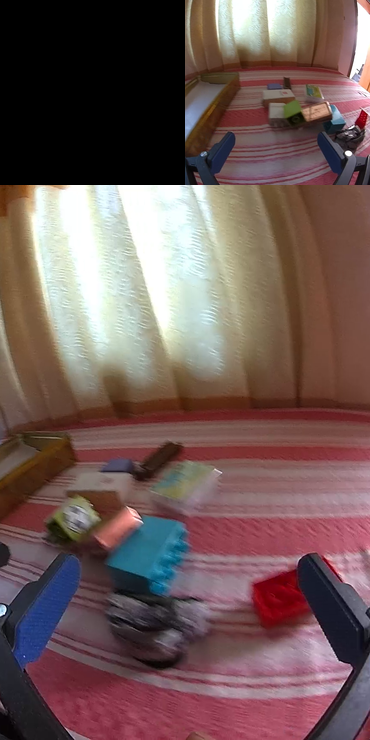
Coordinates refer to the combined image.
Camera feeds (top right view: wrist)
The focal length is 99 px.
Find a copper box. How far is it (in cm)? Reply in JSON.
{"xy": [316, 111], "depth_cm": 17.7}
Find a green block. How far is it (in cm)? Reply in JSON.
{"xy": [292, 109], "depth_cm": 17.4}
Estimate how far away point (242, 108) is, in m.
0.238
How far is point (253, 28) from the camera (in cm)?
35.5
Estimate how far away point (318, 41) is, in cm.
44.7
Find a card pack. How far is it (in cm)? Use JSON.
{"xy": [312, 92], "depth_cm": 27.3}
